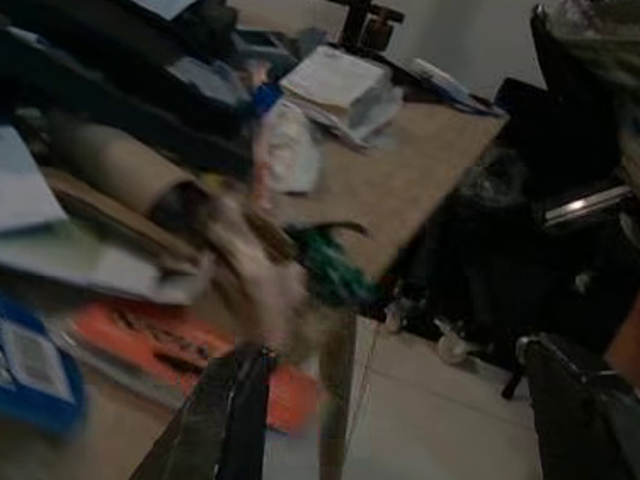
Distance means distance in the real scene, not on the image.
Please compute the straight-line distance between the point at (339,189) and the point at (101,409). A rough figure will do.
Answer:
0.28 m
Okay, how far behind the point at (63,203) does the point at (339,189) sit? A rough figure will do.
Answer:
0.17 m
Next, the distance between the point at (235,356) and the point at (63,203). A rough figure will do.
Answer:
0.25 m
For the point at (235,356) and the point at (285,177), whose distance to the camera is larger?
Answer:
the point at (285,177)
Give the 3D distance separating the point at (254,62) and the point at (307,293). A rough figure will do.
Answer:
0.30 m
So how far away from us is the point at (254,62) in this picture? A rough figure will do.
Answer:
0.59 m
